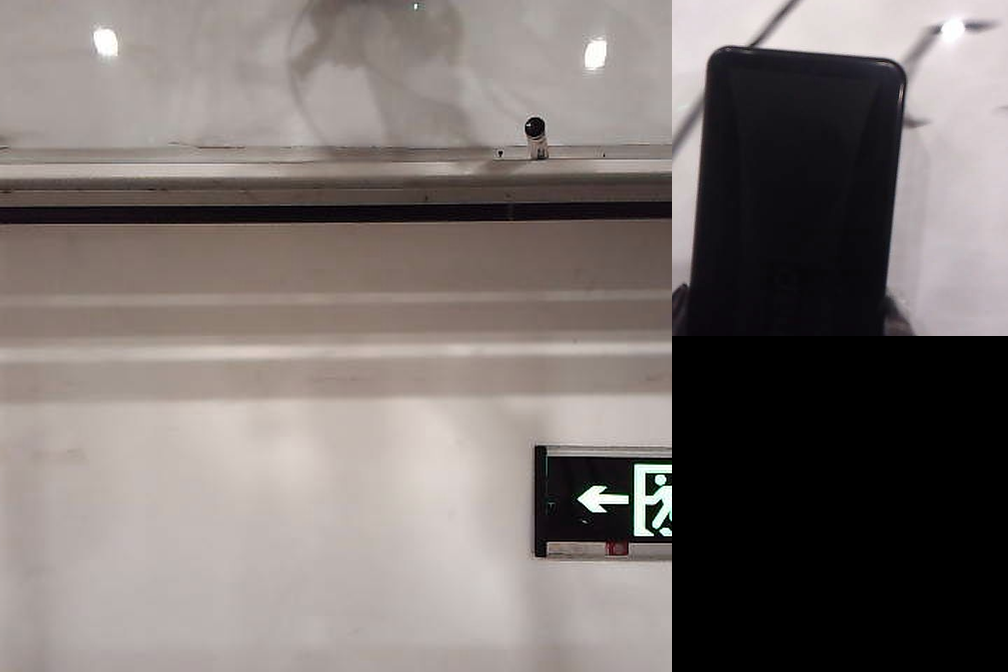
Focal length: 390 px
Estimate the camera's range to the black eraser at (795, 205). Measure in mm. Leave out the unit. 88
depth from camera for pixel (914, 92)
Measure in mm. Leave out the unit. 117
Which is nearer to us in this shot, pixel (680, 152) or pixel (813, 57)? pixel (813, 57)
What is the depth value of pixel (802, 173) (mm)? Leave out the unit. 88
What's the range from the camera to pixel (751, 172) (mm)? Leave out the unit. 88
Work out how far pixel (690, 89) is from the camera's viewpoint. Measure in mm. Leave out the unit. 123
